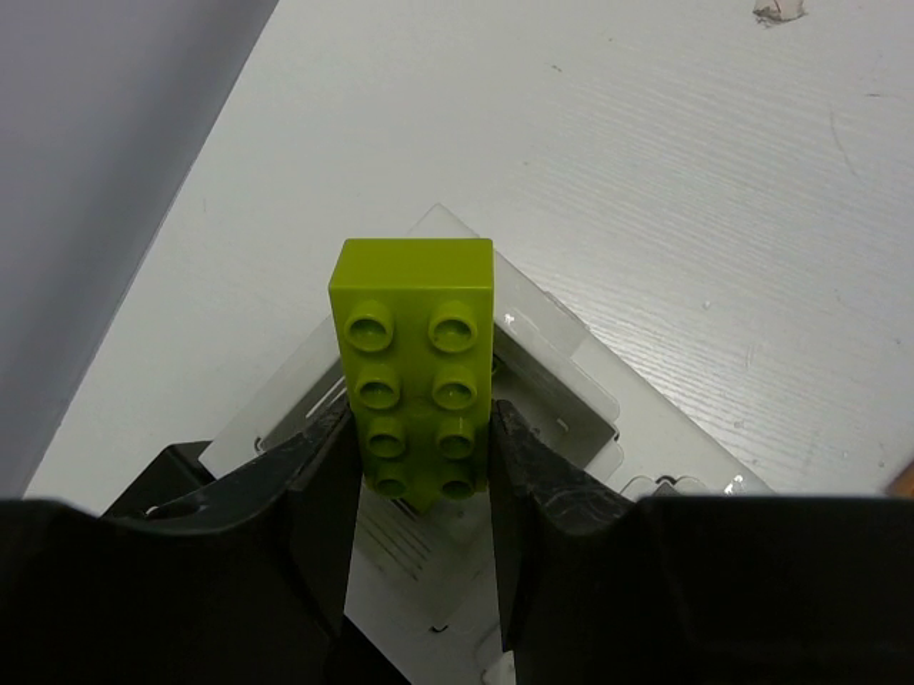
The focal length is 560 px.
Prompt: In 3D, how far are the fingertips from the green brick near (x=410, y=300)? Tell me briefly.
Response: I estimate 4.8 cm.

